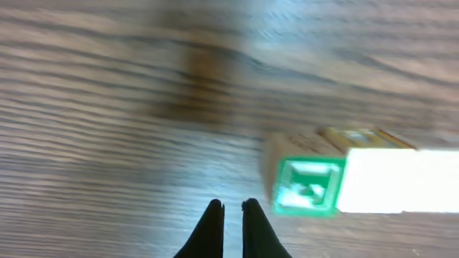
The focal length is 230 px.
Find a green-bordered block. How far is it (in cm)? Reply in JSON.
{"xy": [310, 175], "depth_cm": 9.2}
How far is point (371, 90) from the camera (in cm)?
11.7
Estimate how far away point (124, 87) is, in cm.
11.2
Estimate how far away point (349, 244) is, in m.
0.148
